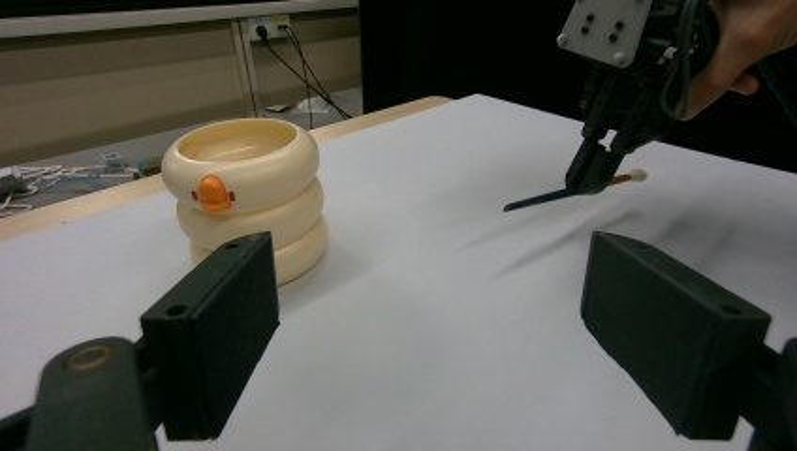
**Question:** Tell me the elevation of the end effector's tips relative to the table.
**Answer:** around 13.3 cm

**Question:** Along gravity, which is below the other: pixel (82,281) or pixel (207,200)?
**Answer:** pixel (82,281)

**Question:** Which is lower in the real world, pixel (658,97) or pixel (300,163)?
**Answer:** pixel (300,163)

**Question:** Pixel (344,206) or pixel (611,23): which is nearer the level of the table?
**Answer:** pixel (344,206)

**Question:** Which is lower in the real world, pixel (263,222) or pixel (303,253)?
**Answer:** pixel (303,253)

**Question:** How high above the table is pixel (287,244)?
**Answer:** around 3.5 cm

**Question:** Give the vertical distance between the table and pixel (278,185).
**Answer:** around 8.2 cm

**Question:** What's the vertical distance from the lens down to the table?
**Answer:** around 20.2 cm

